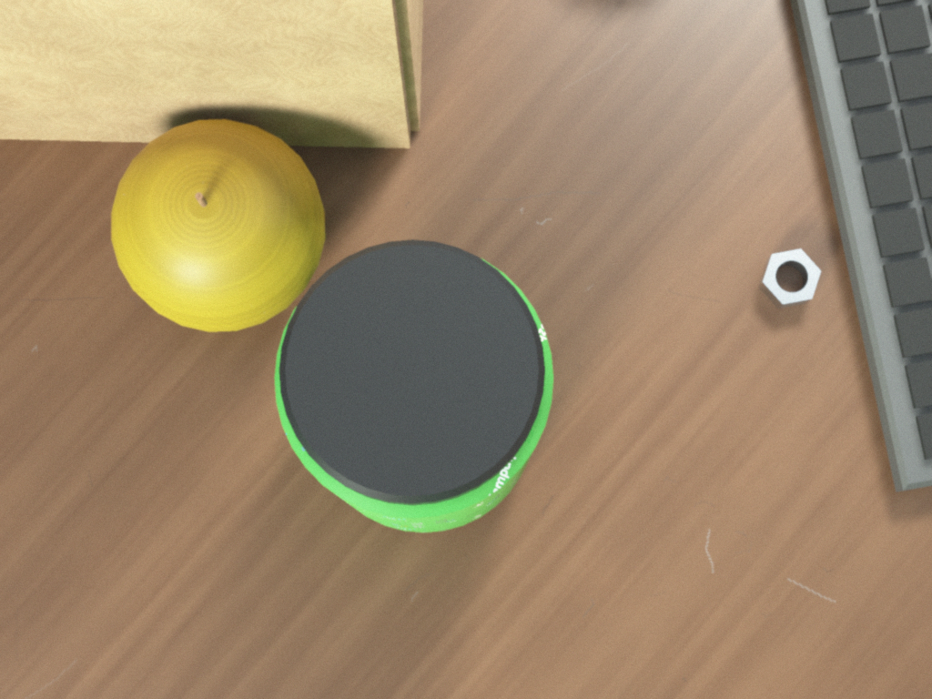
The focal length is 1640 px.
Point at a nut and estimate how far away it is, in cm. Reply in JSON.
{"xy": [801, 266], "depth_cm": 61.3}
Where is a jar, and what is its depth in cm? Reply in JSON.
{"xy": [415, 383], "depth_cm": 46.3}
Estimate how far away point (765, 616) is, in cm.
60.1
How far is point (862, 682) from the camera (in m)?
0.598
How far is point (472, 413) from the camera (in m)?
0.462
